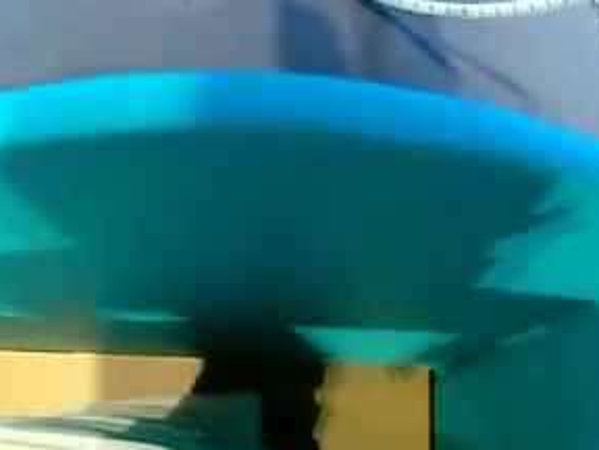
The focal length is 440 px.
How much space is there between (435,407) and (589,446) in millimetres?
90

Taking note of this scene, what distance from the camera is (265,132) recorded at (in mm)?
43

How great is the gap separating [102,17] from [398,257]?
26.5cm

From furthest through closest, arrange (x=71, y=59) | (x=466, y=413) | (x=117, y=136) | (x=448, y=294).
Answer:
(x=71, y=59) → (x=466, y=413) → (x=448, y=294) → (x=117, y=136)

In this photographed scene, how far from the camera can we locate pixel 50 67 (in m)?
0.222

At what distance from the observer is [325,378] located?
160 millimetres

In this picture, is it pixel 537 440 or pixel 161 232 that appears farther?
pixel 537 440

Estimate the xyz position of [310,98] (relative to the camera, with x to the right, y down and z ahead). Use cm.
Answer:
(0.1, -1.3, 4.2)

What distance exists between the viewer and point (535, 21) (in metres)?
0.298

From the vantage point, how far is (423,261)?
0.070 metres

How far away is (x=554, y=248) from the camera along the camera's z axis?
0.062 metres

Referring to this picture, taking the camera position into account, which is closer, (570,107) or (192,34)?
(192,34)

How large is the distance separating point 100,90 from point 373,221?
3.8 centimetres

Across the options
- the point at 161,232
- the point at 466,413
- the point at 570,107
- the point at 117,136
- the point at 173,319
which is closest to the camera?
the point at 117,136

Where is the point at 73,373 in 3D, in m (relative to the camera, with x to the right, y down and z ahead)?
(-0.090, 0.054, 0.150)

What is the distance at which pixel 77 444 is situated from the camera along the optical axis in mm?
68

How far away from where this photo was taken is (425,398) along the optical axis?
0.161 metres

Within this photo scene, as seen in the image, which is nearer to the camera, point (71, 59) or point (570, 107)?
point (71, 59)

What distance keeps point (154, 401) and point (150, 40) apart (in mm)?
199

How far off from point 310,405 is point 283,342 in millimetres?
42

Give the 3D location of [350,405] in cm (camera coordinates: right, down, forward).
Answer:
(2.0, 6.8, 15.7)

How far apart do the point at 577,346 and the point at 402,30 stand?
23.2 centimetres

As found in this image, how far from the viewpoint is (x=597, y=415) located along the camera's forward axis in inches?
2.88
